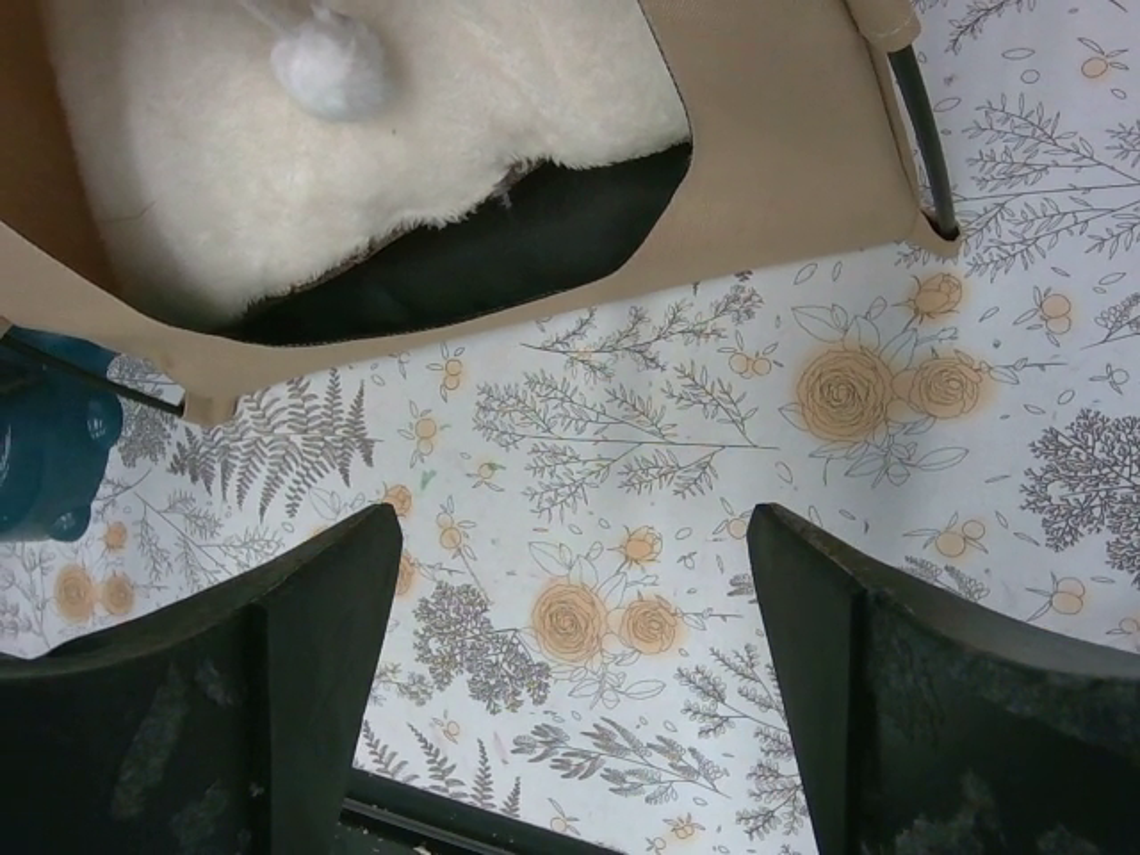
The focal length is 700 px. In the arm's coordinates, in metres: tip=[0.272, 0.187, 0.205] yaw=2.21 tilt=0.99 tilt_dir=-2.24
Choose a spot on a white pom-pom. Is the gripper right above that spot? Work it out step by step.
White pom-pom: pixel (326, 61)
Spot straight below the gripper: (723, 502)
Offset right in the picture: about -0.104 m
Offset up in the picture: about 0.152 m
Picture right, in the arm's axes = (cos(yaw), sin(yaw)) = (cos(2.21), sin(2.21)) = (-0.597, 0.803)
Picture up, in the arm's axes = (-sin(yaw), cos(yaw)) = (-0.803, -0.597)
Move = offset right * picture right + offset up * picture up = -0.104 * (-0.597, 0.803) + 0.152 * (-0.803, -0.597) = (-0.060, -0.174) m
Target = tip + move = (0.272, 0.187) + (-0.060, -0.174) = (0.212, 0.013) m
Distance to move = sqrt((-0.060)^2 + (-0.174)^2) = 0.184 m
Lined up (within 0.02 m)? 0.184 >= 0.02, so no
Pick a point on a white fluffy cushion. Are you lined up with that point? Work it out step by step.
White fluffy cushion: pixel (232, 196)
Spot straight below the gripper: (723, 502)
Offset right in the picture: about -0.193 m
Offset up in the picture: about 0.136 m
Picture right, in the arm's axes = (cos(yaw), sin(yaw)) = (cos(2.21), sin(2.21)) = (-0.597, 0.803)
Picture up, in the arm's axes = (-sin(yaw), cos(yaw)) = (-0.803, -0.597)
Move = offset right * picture right + offset up * picture up = -0.193 * (-0.597, 0.803) + 0.136 * (-0.803, -0.597) = (0.006, -0.236) m
Target = tip + move = (0.272, 0.187) + (0.006, -0.236) = (0.278, -0.049) m
Distance to move = sqrt(0.006^2 + (-0.236)^2) = 0.236 m
Lined up (within 0.02 m)? 0.236 >= 0.02, so no
